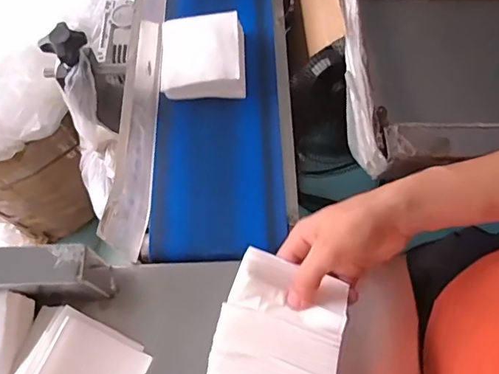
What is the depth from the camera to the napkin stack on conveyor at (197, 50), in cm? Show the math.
Opposite edges: (203, 15), (203, 99)
Actual size across the view ≈ 10.1 cm
Size in pixels = 99 - 15 = 84 px
Focal length ≈ 480 px
Depth = focal length × actual size / size in pixels = 480 × 10.1 / 84 = 57.7 cm
